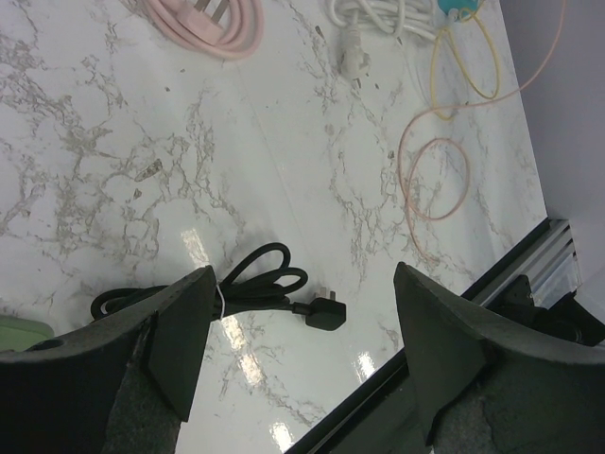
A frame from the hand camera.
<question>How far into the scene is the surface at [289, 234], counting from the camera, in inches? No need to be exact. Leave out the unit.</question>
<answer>15</answer>
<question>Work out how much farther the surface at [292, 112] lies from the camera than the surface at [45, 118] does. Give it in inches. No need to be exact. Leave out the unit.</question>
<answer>5</answer>
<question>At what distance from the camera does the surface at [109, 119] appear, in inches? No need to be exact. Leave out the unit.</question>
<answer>11</answer>
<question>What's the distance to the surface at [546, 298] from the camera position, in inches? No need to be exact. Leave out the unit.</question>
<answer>26</answer>
